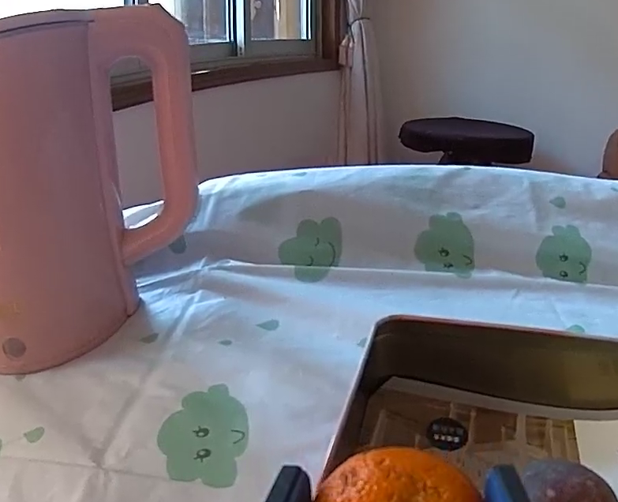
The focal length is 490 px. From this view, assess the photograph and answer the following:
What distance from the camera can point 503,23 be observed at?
6.941ft

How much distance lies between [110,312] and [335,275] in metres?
0.155

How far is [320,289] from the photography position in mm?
315

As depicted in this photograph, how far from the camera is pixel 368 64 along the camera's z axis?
2.210 metres

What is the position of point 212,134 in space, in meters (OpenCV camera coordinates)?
(-0.319, -0.385, 1.531)

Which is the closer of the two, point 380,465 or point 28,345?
point 380,465

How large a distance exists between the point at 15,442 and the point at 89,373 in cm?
6.5

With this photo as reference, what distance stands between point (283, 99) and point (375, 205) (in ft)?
5.359

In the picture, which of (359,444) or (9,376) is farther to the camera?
(9,376)

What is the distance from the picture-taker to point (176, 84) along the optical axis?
0.937 feet

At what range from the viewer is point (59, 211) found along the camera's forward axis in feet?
0.874

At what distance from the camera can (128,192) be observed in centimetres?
124.6

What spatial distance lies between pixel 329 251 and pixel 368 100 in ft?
6.763

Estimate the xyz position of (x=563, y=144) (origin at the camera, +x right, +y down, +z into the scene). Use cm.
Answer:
(125.5, -60.1, 219.6)

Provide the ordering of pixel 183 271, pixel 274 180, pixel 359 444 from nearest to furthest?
pixel 359 444 → pixel 183 271 → pixel 274 180

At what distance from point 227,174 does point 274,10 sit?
87.3cm

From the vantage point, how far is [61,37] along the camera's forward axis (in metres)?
0.235

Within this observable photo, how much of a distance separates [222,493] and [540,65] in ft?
8.163

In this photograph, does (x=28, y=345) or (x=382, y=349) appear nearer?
(x=382, y=349)

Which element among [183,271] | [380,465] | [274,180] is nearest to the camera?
[380,465]

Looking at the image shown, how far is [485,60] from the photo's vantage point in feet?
7.286

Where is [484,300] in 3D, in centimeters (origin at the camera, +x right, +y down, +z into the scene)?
(11.4, 3.0, 30.0)

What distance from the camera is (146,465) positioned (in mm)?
193
